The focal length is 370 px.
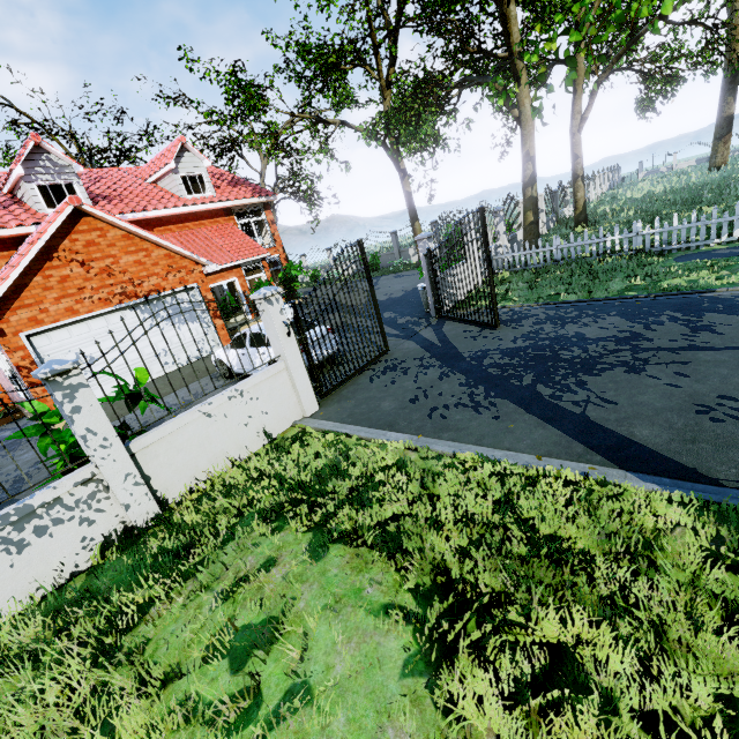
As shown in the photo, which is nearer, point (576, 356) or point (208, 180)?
point (576, 356)

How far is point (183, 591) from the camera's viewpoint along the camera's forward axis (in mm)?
3719

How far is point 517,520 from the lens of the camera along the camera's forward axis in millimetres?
3645

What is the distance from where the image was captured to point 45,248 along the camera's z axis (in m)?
10.1

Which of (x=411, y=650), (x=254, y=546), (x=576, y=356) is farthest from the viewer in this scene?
(x=576, y=356)

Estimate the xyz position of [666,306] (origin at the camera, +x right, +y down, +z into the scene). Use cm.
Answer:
(647, -137, 804)

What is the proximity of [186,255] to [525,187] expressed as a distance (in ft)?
44.9

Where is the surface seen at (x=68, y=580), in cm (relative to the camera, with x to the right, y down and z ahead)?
(-377, 264, 462)

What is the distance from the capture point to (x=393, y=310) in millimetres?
14539

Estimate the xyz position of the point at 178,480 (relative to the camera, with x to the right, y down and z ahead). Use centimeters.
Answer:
(-292, 170, 564)

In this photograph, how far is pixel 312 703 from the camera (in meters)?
2.52

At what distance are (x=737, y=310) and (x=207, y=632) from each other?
32.3 ft

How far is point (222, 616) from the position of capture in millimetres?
3094

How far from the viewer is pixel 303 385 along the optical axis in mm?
7336

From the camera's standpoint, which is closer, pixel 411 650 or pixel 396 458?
pixel 411 650

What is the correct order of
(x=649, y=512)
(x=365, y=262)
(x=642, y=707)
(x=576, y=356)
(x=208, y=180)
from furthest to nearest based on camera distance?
(x=208, y=180) > (x=365, y=262) > (x=576, y=356) > (x=649, y=512) > (x=642, y=707)

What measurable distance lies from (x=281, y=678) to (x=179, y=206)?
20288mm

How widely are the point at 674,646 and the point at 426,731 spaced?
5.74 ft

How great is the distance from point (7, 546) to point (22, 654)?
128cm

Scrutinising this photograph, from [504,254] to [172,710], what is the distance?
15620 millimetres

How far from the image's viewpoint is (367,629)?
9.61ft

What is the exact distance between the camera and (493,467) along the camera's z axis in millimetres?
4723

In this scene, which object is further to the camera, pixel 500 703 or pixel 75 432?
pixel 75 432
